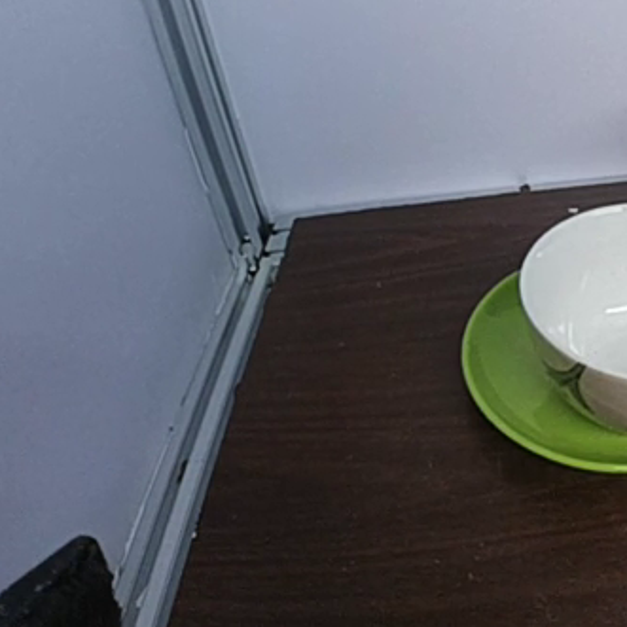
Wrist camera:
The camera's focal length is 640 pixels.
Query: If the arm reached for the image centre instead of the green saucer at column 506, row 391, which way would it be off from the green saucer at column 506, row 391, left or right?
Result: Left.
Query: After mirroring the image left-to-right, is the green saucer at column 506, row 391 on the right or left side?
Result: Left.
